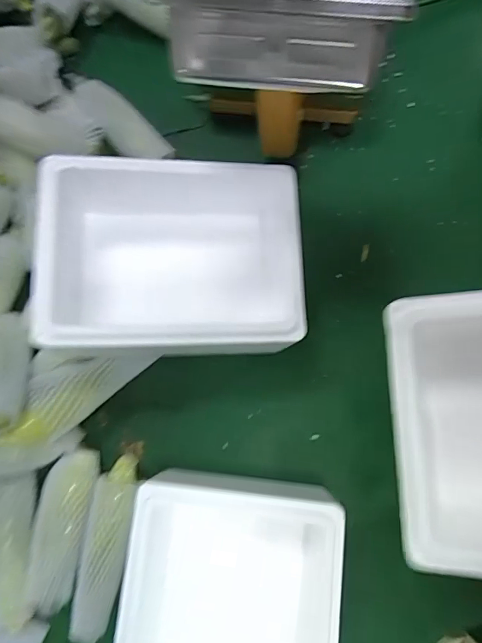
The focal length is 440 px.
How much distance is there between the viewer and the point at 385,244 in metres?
0.756

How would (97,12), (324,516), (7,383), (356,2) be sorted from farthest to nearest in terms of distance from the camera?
(97,12), (7,383), (324,516), (356,2)

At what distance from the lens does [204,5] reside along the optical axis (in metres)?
0.384

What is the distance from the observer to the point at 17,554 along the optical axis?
63.8 cm

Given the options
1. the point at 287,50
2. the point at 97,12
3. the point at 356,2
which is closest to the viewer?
the point at 356,2

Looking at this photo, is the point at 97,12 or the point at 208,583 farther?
the point at 97,12

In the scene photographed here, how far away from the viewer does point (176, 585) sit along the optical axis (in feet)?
2.019

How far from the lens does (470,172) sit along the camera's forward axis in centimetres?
78.0

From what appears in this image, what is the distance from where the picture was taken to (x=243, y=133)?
79.8cm

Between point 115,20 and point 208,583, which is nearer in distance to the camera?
point 208,583

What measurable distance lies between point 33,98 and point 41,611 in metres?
0.800

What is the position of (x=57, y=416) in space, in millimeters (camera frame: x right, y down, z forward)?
(-264, 136, 633)

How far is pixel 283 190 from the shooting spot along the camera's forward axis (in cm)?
65.5

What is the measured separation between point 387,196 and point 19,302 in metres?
0.677

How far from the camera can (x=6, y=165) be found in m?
0.697

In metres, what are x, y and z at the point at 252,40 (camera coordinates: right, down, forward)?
(0.011, -0.260, 0.400)

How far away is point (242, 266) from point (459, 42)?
0.600 m

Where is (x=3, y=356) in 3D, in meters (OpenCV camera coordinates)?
(-0.362, 0.054, 0.671)

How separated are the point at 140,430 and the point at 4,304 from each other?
31.5 centimetres

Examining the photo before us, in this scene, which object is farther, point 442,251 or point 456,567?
point 442,251

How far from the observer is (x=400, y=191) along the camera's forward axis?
77.5 centimetres

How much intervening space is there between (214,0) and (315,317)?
0.488 m

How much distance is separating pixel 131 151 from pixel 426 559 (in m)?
0.728
